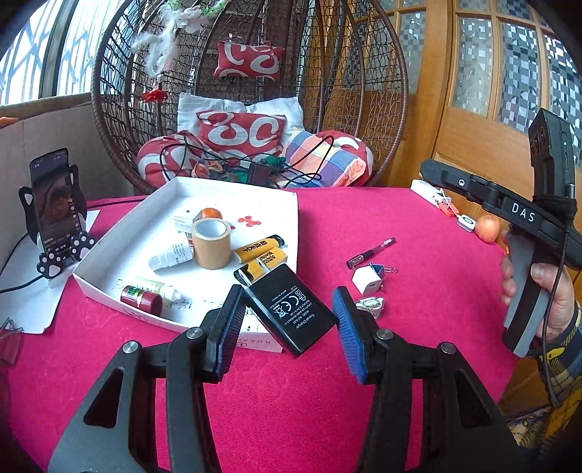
Depth of point (232, 417) from the viewer in cm?
14
Order point (285, 341) and point (305, 88) by distance to the camera: which is closest?
point (285, 341)
I'm trying to figure out if point (155, 208) or point (317, 379) is closer to the camera. Which?
point (317, 379)
